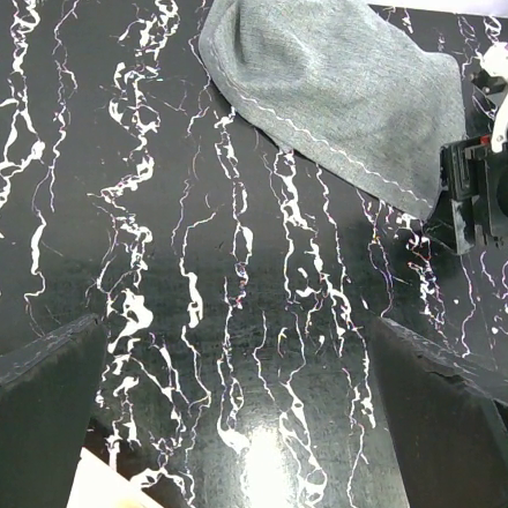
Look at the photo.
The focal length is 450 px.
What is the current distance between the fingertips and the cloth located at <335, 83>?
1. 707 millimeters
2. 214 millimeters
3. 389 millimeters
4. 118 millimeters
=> 3
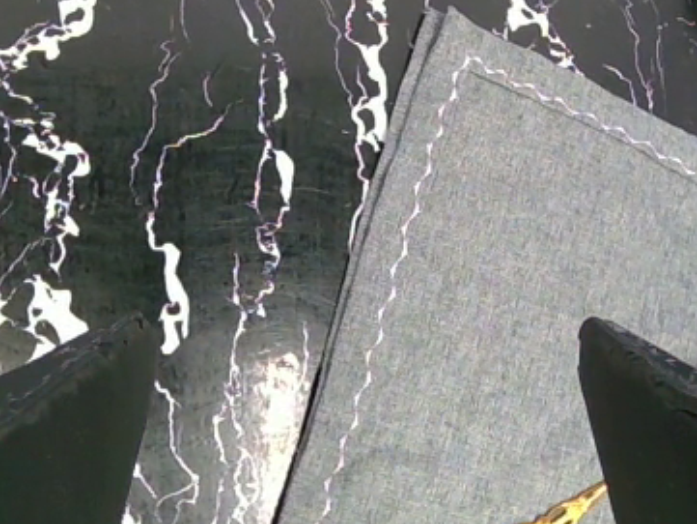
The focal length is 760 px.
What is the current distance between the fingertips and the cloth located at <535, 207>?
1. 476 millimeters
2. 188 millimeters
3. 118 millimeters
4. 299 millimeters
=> 4
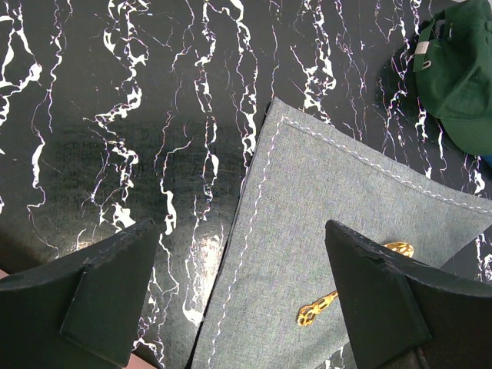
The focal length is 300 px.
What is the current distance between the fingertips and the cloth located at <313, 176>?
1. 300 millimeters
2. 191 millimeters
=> 1
